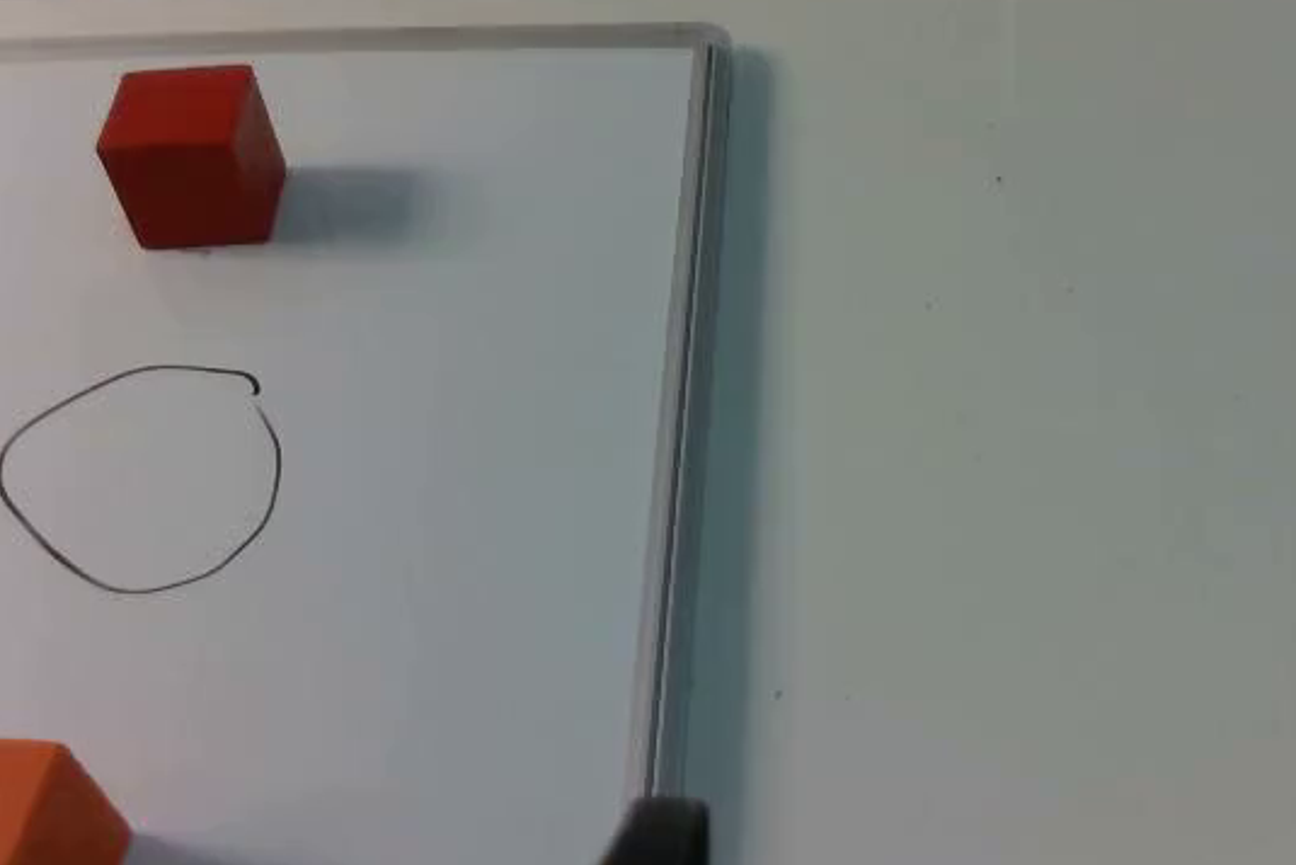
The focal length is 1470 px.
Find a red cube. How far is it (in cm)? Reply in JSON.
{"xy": [190, 151], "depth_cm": 54.5}
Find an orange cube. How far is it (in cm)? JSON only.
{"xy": [59, 841], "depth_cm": 37.8}
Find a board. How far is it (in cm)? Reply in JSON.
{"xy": [376, 442], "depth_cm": 50.8}
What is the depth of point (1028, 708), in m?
0.434
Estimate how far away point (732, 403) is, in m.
0.522
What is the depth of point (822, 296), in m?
0.555
